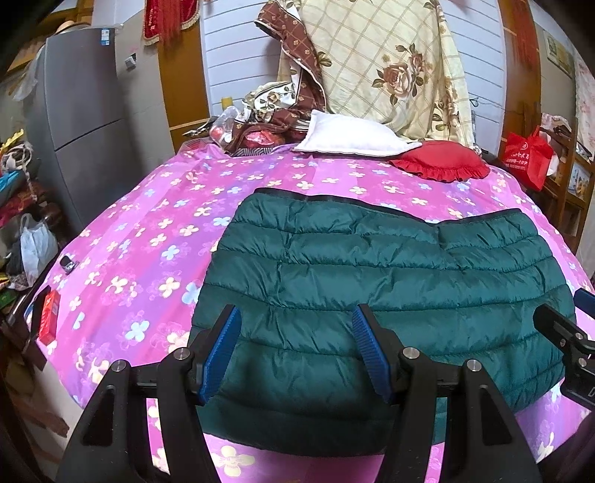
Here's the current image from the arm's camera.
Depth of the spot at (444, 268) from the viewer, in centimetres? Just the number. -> 18.1
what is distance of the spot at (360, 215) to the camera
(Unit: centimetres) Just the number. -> 23.6
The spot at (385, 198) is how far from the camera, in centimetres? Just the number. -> 48.8
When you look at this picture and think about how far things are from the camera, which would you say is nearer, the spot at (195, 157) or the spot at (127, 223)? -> spot at (127, 223)
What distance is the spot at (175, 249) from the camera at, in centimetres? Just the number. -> 38.9
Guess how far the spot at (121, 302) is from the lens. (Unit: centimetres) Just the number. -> 28.7
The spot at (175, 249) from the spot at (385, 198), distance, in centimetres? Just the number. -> 45.7
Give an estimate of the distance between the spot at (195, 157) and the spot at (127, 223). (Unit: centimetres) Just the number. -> 49.4
